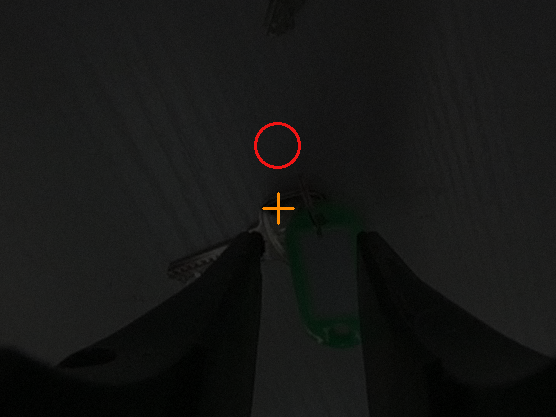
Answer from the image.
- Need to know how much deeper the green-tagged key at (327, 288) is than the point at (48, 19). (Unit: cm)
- 2.5 centimetres
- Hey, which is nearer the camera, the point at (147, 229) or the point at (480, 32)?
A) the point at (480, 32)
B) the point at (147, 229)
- A
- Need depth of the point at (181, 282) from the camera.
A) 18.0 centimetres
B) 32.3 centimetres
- A
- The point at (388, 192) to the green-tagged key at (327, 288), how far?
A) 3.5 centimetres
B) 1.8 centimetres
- A
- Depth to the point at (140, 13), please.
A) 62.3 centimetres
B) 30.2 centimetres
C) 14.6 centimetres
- C
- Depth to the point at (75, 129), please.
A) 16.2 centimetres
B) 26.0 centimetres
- A
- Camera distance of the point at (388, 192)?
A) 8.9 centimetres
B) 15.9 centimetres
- B
